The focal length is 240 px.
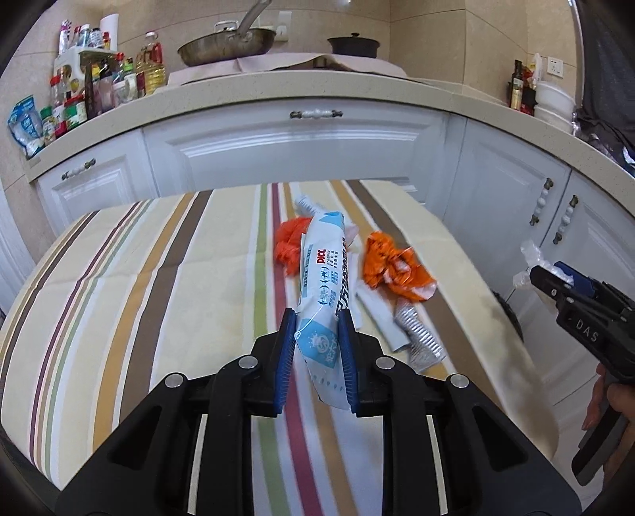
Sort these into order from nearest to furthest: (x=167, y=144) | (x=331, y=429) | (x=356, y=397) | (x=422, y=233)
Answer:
(x=356, y=397), (x=331, y=429), (x=422, y=233), (x=167, y=144)

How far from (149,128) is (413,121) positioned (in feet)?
2.129

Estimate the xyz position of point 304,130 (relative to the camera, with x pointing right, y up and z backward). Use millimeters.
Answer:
(-31, 287, -504)

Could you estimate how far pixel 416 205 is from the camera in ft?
1.277

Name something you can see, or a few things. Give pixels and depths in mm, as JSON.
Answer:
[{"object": "striped bench", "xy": [139, 278], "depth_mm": 244}]

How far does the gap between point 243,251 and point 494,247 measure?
2.035 ft

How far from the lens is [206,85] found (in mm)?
359

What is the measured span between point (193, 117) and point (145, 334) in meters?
0.436

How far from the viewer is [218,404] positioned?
5.5 centimetres

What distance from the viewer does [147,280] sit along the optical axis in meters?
0.242

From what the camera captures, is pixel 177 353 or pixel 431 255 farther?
pixel 431 255

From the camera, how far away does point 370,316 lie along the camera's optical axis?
21.3cm

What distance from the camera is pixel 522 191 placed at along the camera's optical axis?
0.414 m

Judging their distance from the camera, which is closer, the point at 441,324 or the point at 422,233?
the point at 441,324

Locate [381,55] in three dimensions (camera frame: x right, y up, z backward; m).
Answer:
(0.302, 0.960, -0.846)

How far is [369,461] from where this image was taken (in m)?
0.118

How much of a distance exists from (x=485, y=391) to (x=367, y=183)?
395 millimetres

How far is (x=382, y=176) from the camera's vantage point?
644mm
